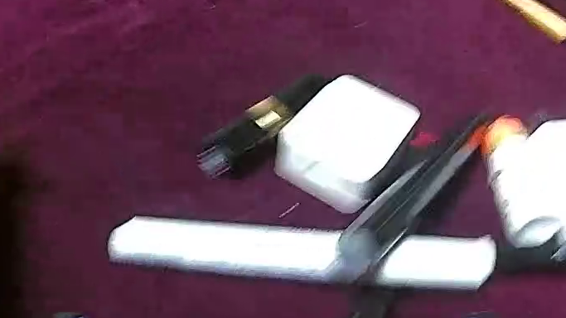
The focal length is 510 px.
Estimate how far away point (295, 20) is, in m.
0.306
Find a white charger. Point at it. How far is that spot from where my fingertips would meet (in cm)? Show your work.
Where the fingertips would meet: at (269, 316), depth ≈ 13.1 cm
White charger: at (340, 144), depth ≈ 21.5 cm
Ahead = object depth − fingertip depth = 21.5 − 13.1 = 8.4 cm
Right of the fingertips ≈ 3.0 cm
Down from the fingertips ≈ -5.1 cm
Straight-line distance = √(ahead² + right² + down²) = √(8.4² + 3.0² + (-5.1)²) = 10.3 cm
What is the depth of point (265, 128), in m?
0.227
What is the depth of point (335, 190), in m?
0.222
